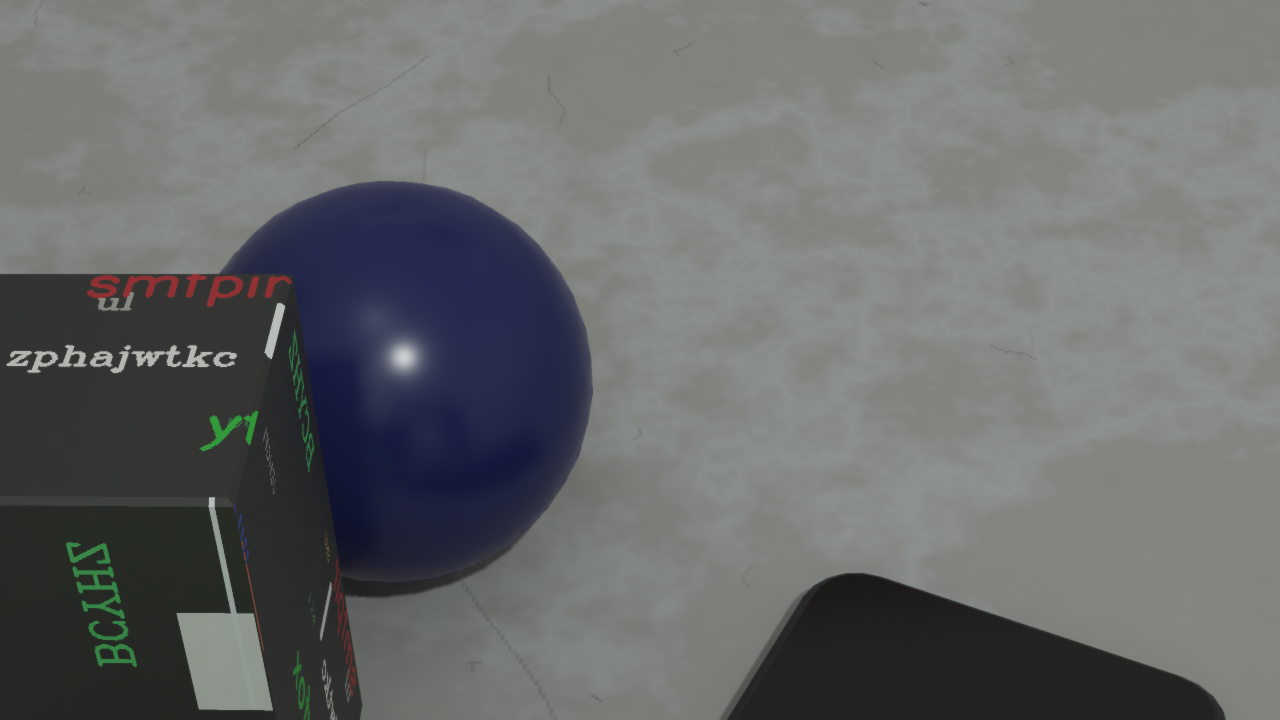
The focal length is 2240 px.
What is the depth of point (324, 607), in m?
0.328
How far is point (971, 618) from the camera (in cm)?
36.2
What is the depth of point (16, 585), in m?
0.280
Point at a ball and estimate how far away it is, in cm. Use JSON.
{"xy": [430, 371], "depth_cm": 34.0}
